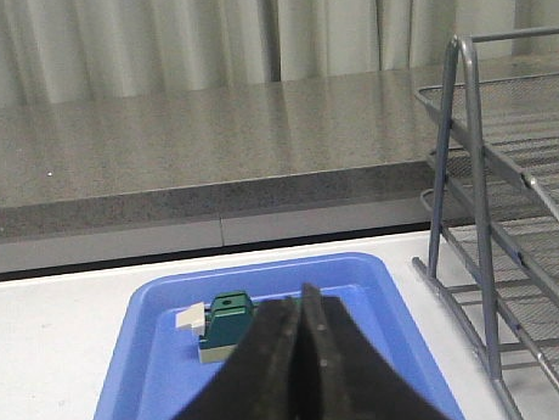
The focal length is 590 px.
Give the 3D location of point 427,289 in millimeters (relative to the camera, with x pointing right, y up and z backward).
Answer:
(155, -83, -622)

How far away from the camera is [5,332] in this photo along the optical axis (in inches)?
24.74

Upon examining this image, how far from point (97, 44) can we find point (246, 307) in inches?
32.32

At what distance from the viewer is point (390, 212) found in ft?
2.43

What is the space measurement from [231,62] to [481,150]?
2.775 ft

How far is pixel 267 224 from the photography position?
739 millimetres

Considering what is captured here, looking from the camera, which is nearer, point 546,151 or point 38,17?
point 546,151

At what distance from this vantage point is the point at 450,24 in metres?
1.25

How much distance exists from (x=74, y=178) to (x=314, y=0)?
62.2cm

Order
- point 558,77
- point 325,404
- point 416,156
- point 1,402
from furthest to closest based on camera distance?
point 416,156
point 558,77
point 1,402
point 325,404

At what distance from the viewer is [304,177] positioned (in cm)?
71.2

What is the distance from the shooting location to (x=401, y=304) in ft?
1.78

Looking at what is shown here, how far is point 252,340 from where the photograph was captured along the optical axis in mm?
102

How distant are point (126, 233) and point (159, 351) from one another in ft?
0.68

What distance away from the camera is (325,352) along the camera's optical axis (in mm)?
94

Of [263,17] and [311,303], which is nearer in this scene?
[311,303]

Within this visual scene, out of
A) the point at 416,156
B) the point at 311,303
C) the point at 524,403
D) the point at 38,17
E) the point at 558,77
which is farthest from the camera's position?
the point at 38,17

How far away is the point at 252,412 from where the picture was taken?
78 millimetres

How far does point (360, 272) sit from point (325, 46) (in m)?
0.69

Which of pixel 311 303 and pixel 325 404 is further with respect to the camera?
pixel 311 303

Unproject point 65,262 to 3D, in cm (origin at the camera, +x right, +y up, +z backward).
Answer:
(-26.1, -6.3, -74.0)

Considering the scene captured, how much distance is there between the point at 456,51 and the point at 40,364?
0.46m

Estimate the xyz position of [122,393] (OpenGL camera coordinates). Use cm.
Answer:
(-12.5, -14.6, -48.4)
